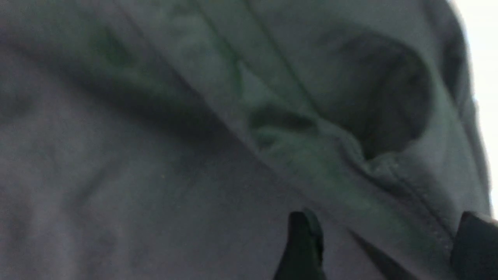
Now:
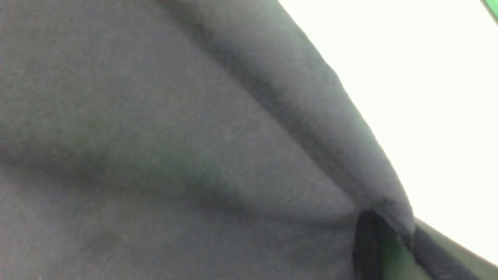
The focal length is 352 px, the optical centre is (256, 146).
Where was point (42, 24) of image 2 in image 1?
out of view
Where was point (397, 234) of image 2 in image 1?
on the gripper
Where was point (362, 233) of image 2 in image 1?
on the gripper
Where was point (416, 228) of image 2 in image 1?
on the gripper
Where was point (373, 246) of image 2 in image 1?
on the gripper
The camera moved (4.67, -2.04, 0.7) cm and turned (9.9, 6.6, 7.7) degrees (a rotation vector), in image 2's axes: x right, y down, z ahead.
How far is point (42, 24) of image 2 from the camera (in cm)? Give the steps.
In image 1: out of view, so can't triangulate
Estimated depth ≈ 14.5 cm
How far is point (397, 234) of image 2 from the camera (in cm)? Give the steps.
In image 1: it moves with the camera, so can't triangulate
Estimated depth ≈ 9.5 cm
